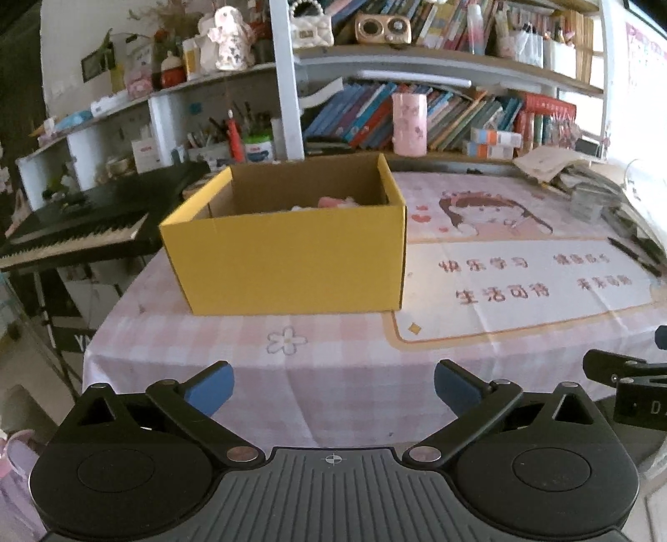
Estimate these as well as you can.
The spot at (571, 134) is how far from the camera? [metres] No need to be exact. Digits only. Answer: 0.64
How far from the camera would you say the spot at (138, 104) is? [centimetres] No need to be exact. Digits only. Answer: 73
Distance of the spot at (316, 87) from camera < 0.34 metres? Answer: No.
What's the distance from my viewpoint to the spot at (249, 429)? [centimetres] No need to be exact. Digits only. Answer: 34
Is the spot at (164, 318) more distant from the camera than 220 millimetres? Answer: Yes.
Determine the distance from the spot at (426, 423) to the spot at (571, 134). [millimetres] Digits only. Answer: 908
